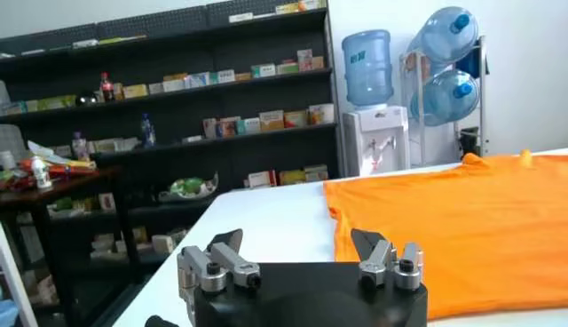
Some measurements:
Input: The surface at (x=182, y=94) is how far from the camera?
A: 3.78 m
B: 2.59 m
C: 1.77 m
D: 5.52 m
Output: C
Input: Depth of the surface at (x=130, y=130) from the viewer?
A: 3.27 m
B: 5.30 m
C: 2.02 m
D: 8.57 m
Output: C
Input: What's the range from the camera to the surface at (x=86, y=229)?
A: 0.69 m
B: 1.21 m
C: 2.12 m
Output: C
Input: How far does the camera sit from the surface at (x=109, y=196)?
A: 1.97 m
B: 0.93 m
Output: A
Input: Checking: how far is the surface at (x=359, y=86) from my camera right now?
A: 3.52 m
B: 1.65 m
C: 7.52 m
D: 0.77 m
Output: B
